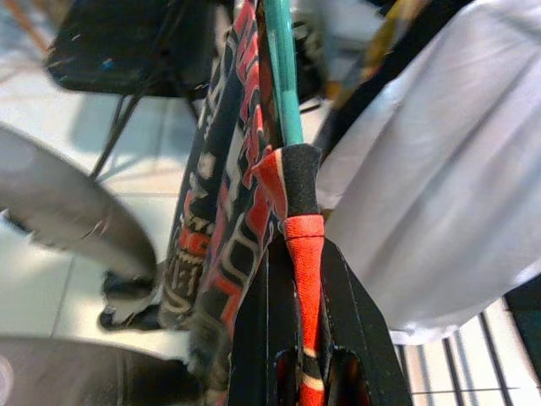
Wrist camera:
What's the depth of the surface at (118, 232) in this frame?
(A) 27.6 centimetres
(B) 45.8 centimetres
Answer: (B)
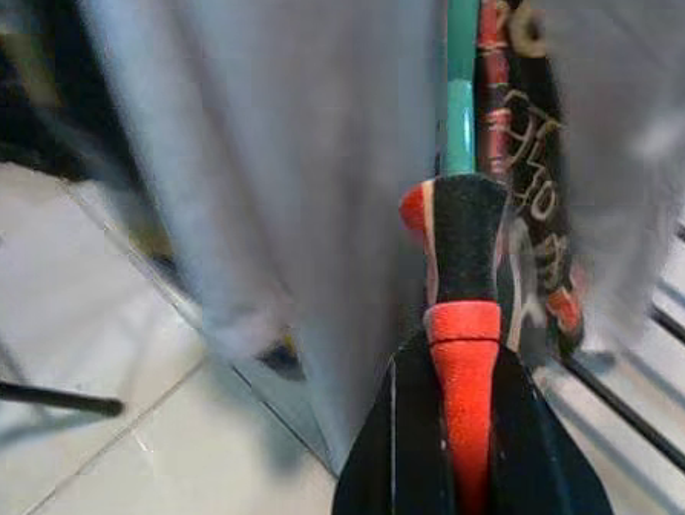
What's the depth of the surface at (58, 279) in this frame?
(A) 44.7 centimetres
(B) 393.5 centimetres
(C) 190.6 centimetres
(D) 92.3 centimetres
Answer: (D)
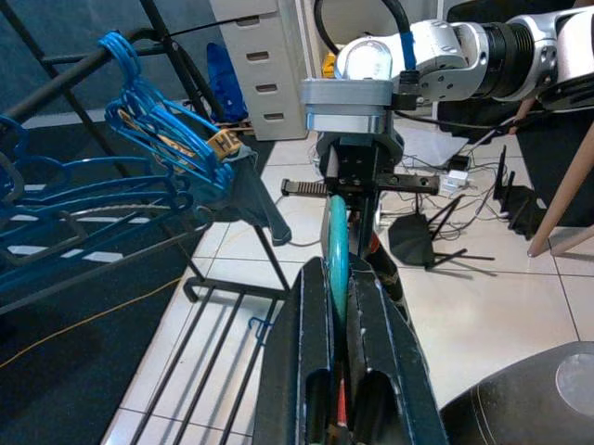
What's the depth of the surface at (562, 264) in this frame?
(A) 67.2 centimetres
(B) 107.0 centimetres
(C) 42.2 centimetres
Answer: (B)
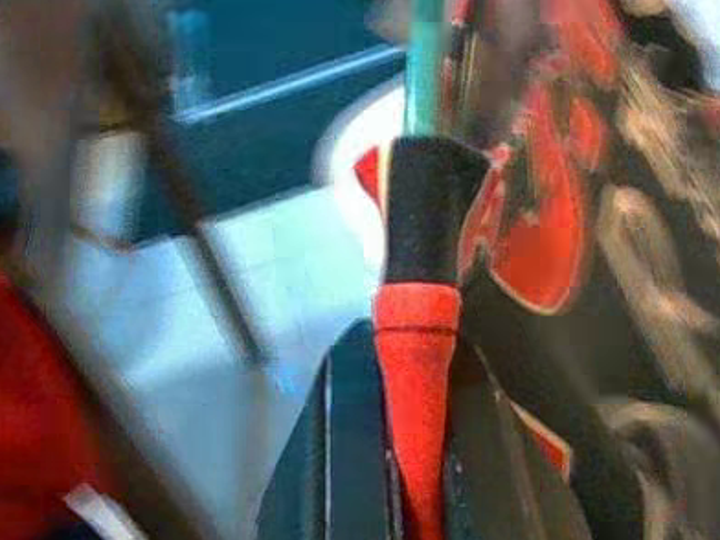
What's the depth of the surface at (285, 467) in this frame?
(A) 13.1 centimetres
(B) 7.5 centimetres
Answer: (B)
